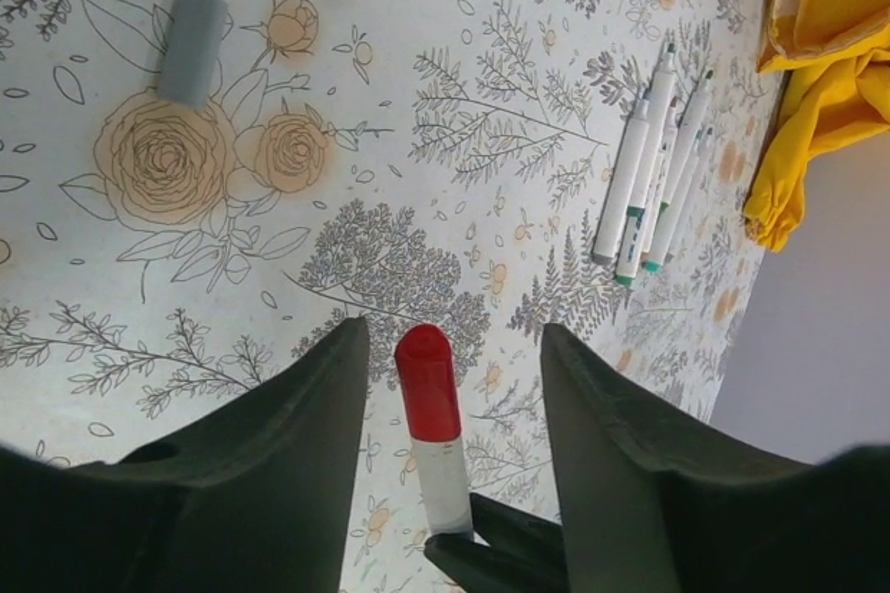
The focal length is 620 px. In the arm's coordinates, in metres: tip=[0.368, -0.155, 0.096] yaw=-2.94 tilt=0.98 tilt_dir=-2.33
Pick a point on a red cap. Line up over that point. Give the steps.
Red cap: at (424, 349)
Where the gripper would land: (249, 249)
Offset right in the image ≈ -0.017 m, ignoring height (the point only appears right of the landing spot because of the viewpoint)
Offset up in the image ≈ 0.003 m
Image right, in the arm's axes = (cos(yaw), sin(yaw)) = (cos(-2.94), sin(-2.94)) = (-0.980, -0.200)
Image up, in the arm's axes = (-sin(yaw), cos(yaw)) = (0.200, -0.980)
Move = offset right * image right + offset up * image up = -0.017 * (-0.980, -0.200) + 0.003 * (0.200, -0.980) = (0.017, 0.000) m
Target = tip + move = (0.368, -0.155) + (0.017, 0.000) = (0.385, -0.155) m
Length of the move = sqrt(0.017^2 + 0.000^2) = 0.017 m
Lined up already (within 0.02 m)? 0.017 < 0.02, so yes
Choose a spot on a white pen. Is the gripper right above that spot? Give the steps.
White pen: at (605, 249)
Where the gripper would land: (249, 249)
Offset right in the image ≈ 0.234 m
Offset up in the image ≈ -0.067 m
Image right, in the arm's axes = (cos(yaw), sin(yaw)) = (cos(-2.94), sin(-2.94)) = (-0.980, -0.200)
Image up, in the arm's axes = (-sin(yaw), cos(yaw)) = (0.200, -0.980)
Move = offset right * image right + offset up * image up = 0.234 * (-0.980, -0.200) + (-0.067) * (0.200, -0.980) = (-0.243, 0.019) m
Target = tip + move = (0.368, -0.155) + (-0.243, 0.019) = (0.125, -0.136) m
Length of the move = sqrt((-0.243)^2 + 0.019^2) = 0.244 m
Lined up (within 0.02 m)? 0.244 >= 0.02, so no
